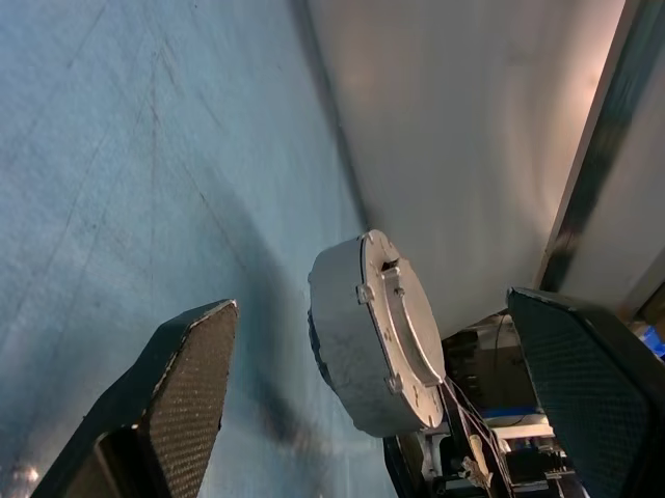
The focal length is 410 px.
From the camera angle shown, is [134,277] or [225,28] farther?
[225,28]

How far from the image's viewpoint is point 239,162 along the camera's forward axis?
0.229 m

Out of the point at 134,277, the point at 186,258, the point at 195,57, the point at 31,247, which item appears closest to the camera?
the point at 31,247

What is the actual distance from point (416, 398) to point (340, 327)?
0.151 ft

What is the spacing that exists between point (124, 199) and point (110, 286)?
3.1 centimetres

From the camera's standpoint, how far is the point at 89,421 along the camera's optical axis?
6.2 centimetres

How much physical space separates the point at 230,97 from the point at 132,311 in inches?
5.93

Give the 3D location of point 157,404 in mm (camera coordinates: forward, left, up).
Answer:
(62, 27, -23)

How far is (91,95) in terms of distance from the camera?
0.424 feet

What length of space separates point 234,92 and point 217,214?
0.089m

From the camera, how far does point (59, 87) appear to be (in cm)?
11.7

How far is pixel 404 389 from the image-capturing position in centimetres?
14.7

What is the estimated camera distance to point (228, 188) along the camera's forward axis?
0.210m

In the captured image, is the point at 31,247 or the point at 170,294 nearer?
the point at 31,247

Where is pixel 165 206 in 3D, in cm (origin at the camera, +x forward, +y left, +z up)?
(15.7, 6.4, 1.8)

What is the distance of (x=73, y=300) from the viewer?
10.7 centimetres

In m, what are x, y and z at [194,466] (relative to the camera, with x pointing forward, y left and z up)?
(0.073, 0.025, -0.039)

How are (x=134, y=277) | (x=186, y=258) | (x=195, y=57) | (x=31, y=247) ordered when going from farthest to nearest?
(x=195, y=57)
(x=186, y=258)
(x=134, y=277)
(x=31, y=247)

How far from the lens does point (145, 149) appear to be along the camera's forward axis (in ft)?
0.498

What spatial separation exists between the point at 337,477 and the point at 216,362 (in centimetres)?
21.7

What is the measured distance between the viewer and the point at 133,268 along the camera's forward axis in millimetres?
133

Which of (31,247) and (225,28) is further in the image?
(225,28)

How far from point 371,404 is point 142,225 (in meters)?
0.107
